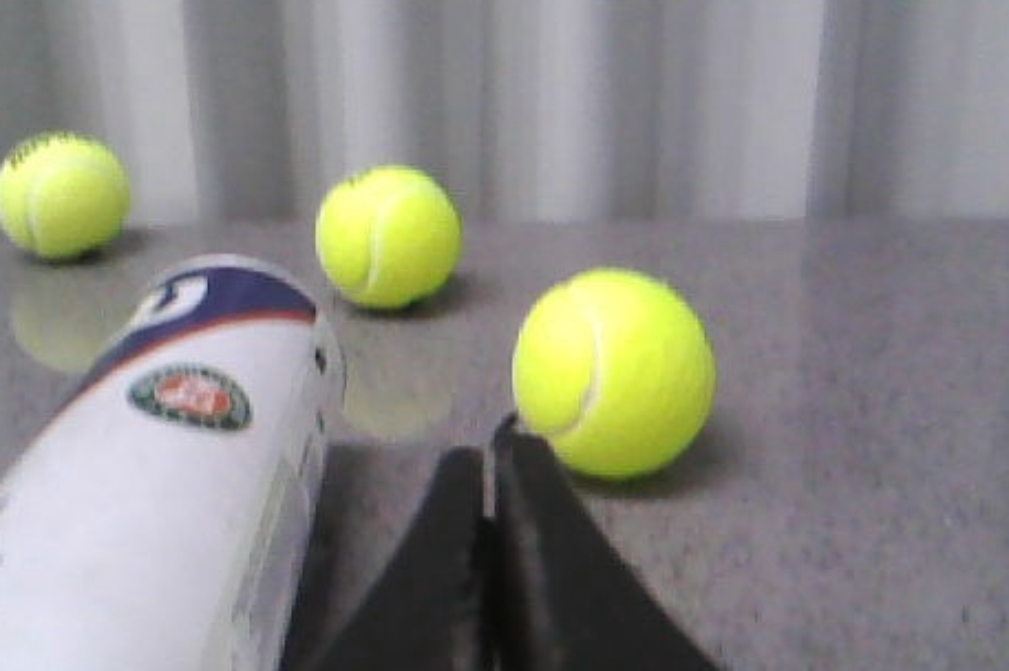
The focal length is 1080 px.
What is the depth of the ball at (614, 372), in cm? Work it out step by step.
True span ≈ 6.5 cm
Edge pixels: (540, 298), (687, 445)
Span in the image = sqrt((687 - 540)^2 + (445 - 298)^2) = 208 px
Distance from the camera = focal length * true span / span in the image = 1080 * 6.5 / 208 = 33.8 cm
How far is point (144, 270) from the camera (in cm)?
57.6
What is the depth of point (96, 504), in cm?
20.4
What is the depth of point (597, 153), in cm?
65.3
